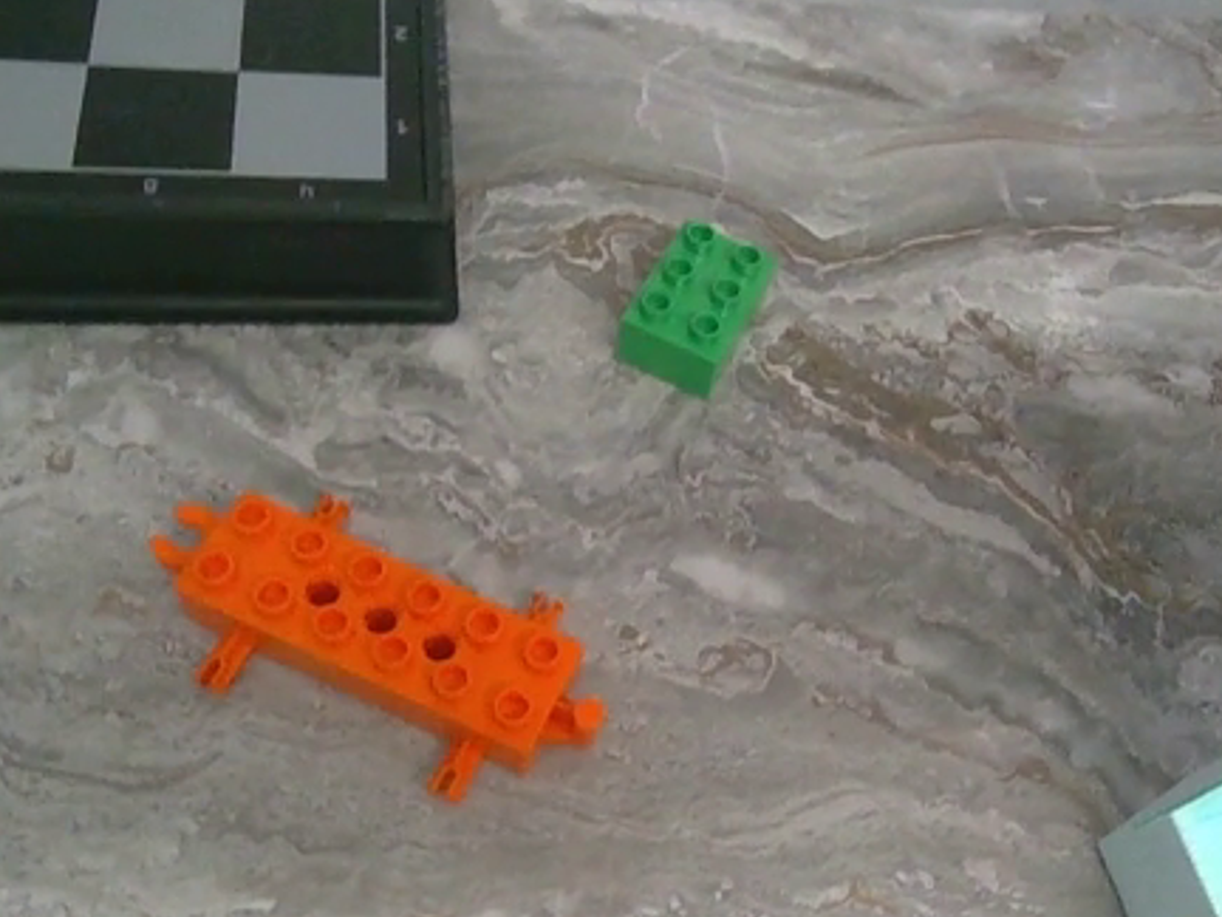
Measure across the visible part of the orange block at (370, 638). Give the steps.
Actual span ≈ 12.1 cm
Edges: (153, 540), (591, 738)
Span in pixels = sqrt((591 - 153)^2 + (738 - 540)^2) = 481 px
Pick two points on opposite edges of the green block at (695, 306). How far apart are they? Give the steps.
Actual span ≈ 3.4 cm
Edges: (648, 279), (743, 334)
Span in pixels = sqrt((743 - 648)^2 + (334 - 279)^2) = 110 px
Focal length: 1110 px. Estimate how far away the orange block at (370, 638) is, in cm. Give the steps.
Depth = focal length * actual span / span in pixels = 1110 * 12.1 / 481 = 27.9 cm
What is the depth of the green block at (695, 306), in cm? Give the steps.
Depth = focal length * actual span / span in pixels = 1110 * 3.4 / 110 = 34.3 cm
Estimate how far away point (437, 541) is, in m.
0.306
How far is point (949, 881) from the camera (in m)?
0.287
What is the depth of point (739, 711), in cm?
29.9
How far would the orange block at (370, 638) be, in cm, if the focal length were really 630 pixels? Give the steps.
Depth = focal length * actual span / span in pixels = 630 * 12.1 / 481 = 15.8 cm
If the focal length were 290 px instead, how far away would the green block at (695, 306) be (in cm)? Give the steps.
Depth = focal length * actual span / span in pixels = 290 * 3.4 / 110 = 9.0 cm
